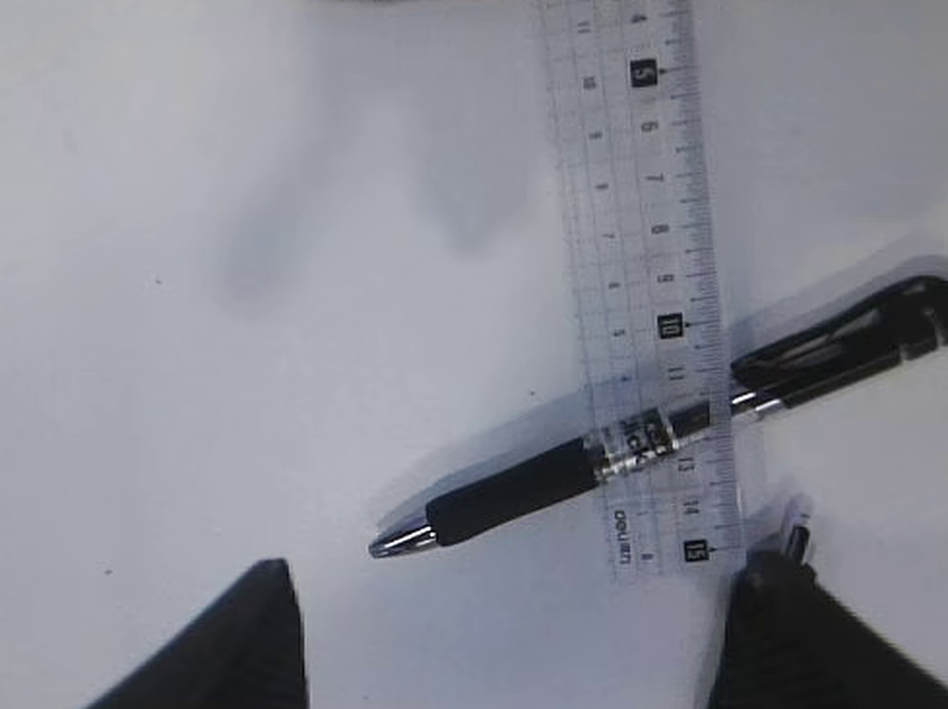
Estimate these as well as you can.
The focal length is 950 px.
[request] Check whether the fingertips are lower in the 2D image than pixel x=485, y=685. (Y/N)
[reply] N.
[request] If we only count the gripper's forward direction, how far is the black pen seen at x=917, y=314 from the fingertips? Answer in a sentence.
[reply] The forward offset of the black pen seen at x=917, y=314 from the gripper's fingertips along the gripper's axis is 8.1 cm.
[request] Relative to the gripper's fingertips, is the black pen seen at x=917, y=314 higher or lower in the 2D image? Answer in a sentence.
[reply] The black pen seen at x=917, y=314 is higher in the 2D image.
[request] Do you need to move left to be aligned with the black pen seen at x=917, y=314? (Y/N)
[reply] N
